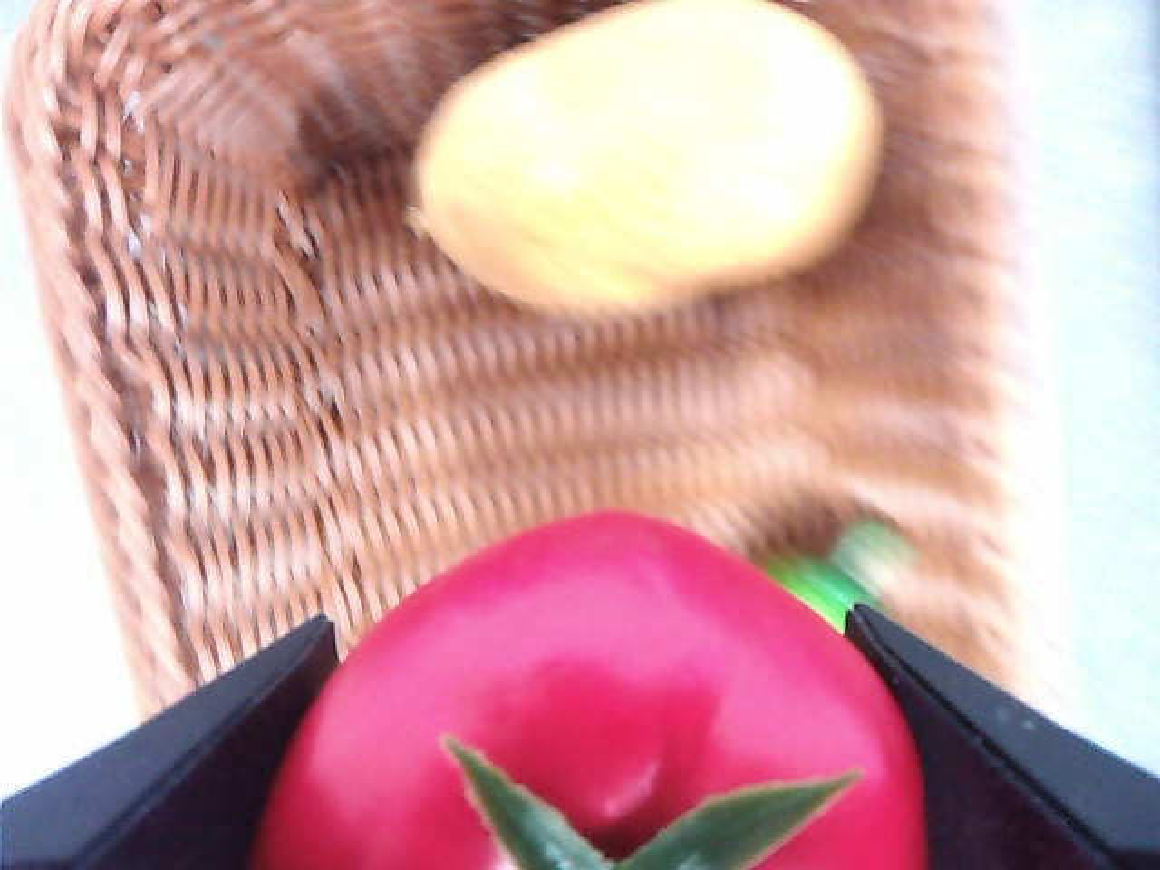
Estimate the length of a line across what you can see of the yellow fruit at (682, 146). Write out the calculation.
True span ≈ 9.9 cm
Edges: (414, 222), (871, 93)
Span in the image = sqrt((871 - 414)^2 + (222 - 93)^2) = 475 px
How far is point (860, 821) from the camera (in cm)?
8.0
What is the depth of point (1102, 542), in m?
0.236
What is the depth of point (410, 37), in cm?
18.1
